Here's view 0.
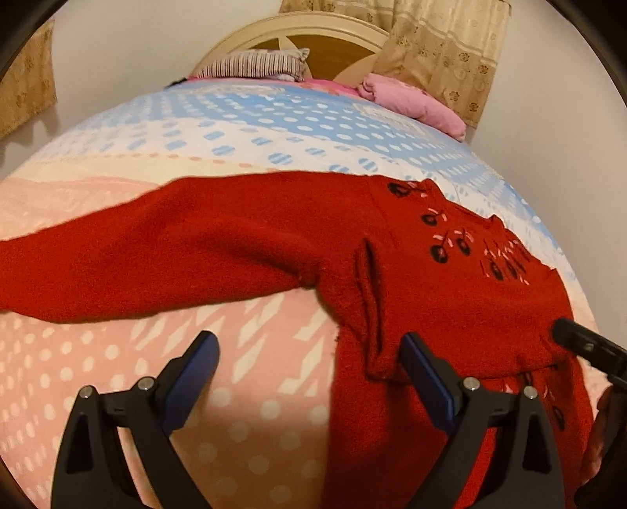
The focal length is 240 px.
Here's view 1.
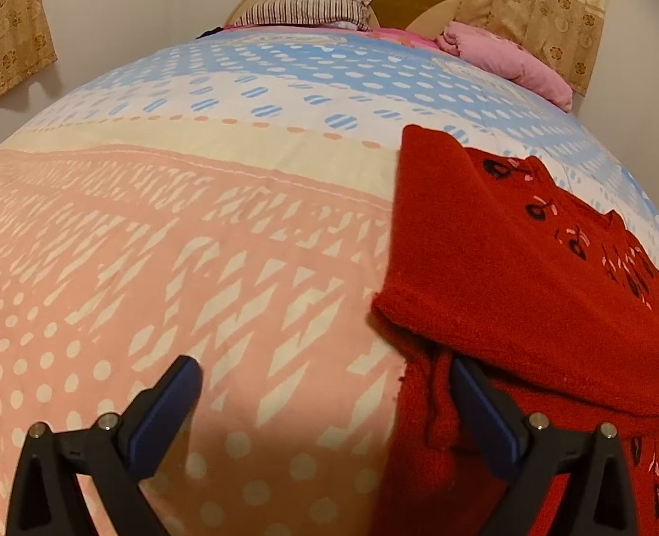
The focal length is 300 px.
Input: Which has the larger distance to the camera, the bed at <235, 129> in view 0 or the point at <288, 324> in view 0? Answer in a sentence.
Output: Between the bed at <235, 129> in view 0 and the point at <288, 324> in view 0, the more distant from the lens is the bed at <235, 129> in view 0.
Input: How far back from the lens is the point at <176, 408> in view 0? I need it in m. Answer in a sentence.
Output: The photo places the point at <176, 408> in view 0 at a depth of 0.065 m.
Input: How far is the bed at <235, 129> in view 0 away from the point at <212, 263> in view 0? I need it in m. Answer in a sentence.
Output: The distance separating the bed at <235, 129> in view 0 and the point at <212, 263> in view 0 is roughly 0.282 m.
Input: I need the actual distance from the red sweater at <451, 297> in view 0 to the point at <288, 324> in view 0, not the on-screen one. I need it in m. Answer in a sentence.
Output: In the real scene, the red sweater at <451, 297> in view 0 and the point at <288, 324> in view 0 are separated by 0.125 m, point to point.
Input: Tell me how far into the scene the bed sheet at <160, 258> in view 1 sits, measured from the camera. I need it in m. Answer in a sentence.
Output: The camera is separated from the bed sheet at <160, 258> in view 1 by 0.137 m.
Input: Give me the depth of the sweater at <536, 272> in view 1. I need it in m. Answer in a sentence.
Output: Looking through the camera, the sweater at <536, 272> in view 1 is about 0.117 m away.
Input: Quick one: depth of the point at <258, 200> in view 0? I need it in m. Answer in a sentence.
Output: The camera sees the point at <258, 200> in view 0 at a depth of 0.189 m.
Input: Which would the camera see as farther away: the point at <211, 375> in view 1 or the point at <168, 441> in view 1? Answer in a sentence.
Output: When the point at <211, 375> in view 1 and the point at <168, 441> in view 1 are compared by camera distance, the farther is the point at <211, 375> in view 1.
